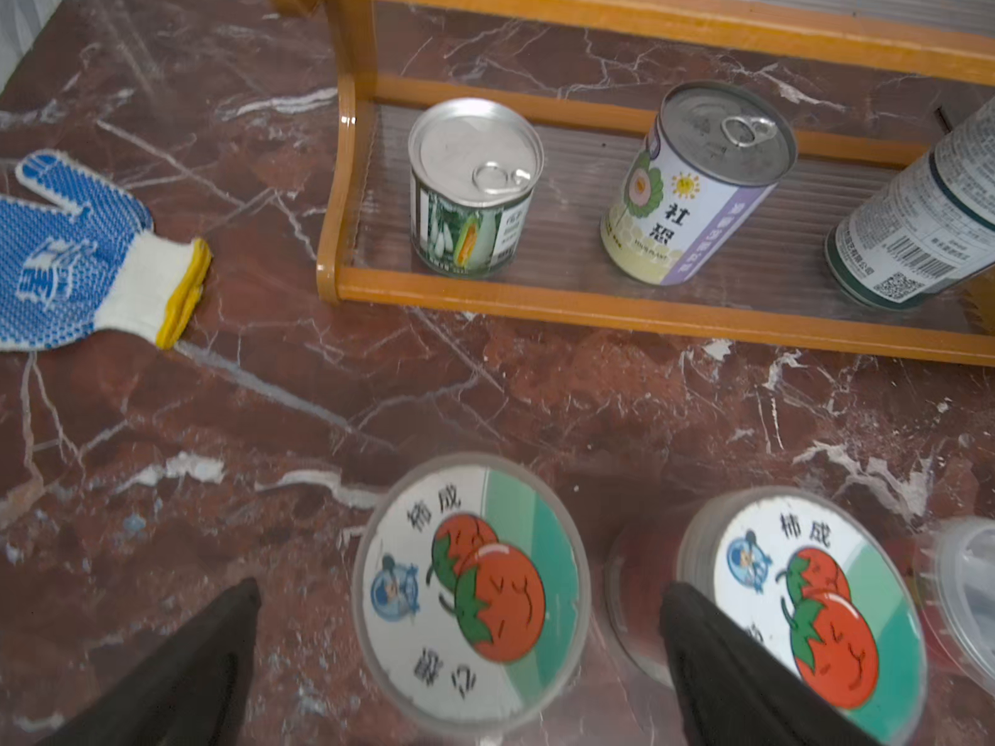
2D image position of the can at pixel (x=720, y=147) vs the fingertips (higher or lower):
higher
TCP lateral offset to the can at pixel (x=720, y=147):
right: 14.0 cm
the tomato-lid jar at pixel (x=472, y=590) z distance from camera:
14.5 cm
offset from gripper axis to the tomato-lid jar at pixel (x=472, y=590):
right: 0.6 cm; down: 4.1 cm
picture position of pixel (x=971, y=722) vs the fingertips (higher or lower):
lower
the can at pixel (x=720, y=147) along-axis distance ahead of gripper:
18.6 cm
